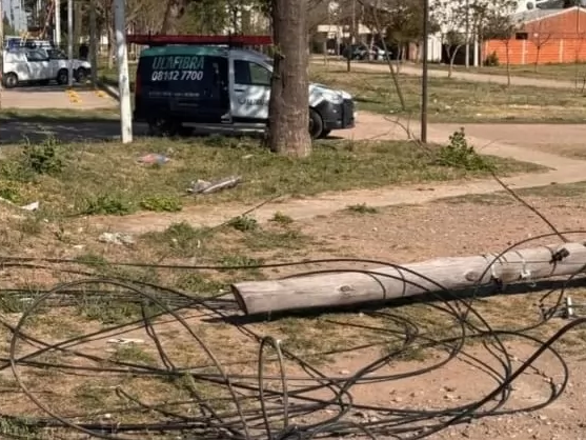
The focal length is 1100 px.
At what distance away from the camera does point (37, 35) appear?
260 feet

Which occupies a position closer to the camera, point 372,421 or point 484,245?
point 372,421

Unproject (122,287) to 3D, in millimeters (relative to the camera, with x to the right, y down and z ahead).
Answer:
(-1278, 509, 8280)

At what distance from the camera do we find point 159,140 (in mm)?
18964

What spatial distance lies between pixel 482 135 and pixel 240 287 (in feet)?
57.0

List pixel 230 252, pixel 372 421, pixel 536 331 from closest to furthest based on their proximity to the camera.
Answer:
1. pixel 372 421
2. pixel 536 331
3. pixel 230 252

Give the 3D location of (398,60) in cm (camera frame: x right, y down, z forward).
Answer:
(482, -730, 5042)

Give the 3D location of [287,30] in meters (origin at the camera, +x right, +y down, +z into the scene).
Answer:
(-0.08, -2.96, 17.16)

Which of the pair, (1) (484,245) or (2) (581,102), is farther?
(2) (581,102)

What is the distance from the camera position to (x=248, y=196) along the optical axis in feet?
45.5

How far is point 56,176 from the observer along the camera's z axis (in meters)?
13.8

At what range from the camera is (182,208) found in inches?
509

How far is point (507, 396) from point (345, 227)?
5.60m

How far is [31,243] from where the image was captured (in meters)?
9.64

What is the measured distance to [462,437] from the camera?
5624 mm

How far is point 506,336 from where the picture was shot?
7.53m

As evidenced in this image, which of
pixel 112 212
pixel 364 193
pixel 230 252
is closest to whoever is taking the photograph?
pixel 230 252

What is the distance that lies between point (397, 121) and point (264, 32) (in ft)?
89.9

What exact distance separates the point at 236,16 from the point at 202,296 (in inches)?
1272

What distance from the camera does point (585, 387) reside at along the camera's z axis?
6.45 m

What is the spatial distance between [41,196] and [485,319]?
6.42 m

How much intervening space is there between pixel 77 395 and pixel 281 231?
5.55 meters

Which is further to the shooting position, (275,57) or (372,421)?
(275,57)
